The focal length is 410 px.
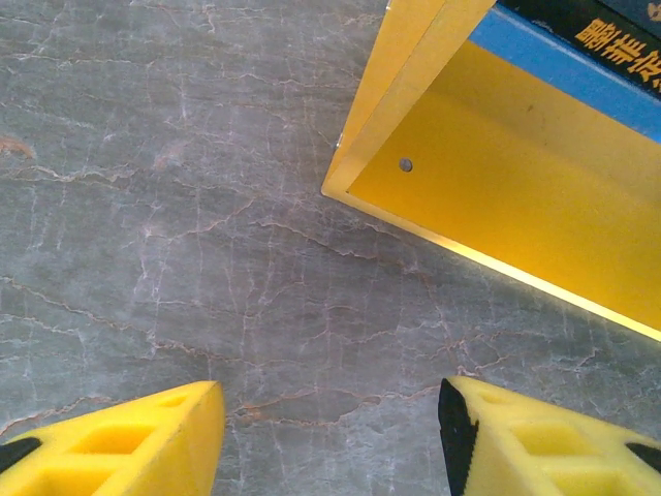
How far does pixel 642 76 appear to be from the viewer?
0.399ft

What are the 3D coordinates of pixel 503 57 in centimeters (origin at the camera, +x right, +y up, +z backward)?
(5.7, 6.2, -12.9)

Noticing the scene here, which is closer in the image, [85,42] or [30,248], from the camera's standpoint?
[30,248]

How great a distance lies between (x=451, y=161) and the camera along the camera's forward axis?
0.27 m

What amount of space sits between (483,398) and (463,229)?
7.43 inches

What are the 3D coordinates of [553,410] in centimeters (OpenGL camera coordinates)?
(4.1, -2.9, -7.2)

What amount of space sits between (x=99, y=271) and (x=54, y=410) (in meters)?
0.07

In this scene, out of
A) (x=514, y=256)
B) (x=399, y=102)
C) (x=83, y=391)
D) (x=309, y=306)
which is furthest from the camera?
(x=514, y=256)

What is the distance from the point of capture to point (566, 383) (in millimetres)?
258

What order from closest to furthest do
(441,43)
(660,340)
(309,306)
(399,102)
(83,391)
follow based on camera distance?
1. (441,43)
2. (399,102)
3. (83,391)
4. (309,306)
5. (660,340)

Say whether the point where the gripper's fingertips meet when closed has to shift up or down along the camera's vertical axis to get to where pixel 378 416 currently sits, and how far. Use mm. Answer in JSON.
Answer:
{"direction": "down", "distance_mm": 56}

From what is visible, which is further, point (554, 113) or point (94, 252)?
point (554, 113)

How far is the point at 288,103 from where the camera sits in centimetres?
25.7

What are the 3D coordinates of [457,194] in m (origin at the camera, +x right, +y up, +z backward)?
(0.084, 0.035, -0.260)

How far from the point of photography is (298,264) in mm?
230

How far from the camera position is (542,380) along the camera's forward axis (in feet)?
0.83

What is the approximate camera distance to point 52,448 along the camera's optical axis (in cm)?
6.4

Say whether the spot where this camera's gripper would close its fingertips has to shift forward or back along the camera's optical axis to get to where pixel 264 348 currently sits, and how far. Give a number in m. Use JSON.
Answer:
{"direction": "forward", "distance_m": 0.118}

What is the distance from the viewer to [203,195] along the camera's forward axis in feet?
0.74

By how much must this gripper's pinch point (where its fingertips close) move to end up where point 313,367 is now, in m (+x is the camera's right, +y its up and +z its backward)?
(-0.008, -0.028, -0.123)

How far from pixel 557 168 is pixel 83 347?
31.7 cm

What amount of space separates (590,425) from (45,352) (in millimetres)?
209

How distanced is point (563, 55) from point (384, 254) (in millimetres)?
144

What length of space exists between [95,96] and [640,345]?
38.7 cm

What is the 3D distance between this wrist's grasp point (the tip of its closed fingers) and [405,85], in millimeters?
116

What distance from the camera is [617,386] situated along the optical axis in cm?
26.8

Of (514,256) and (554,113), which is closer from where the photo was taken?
(514,256)
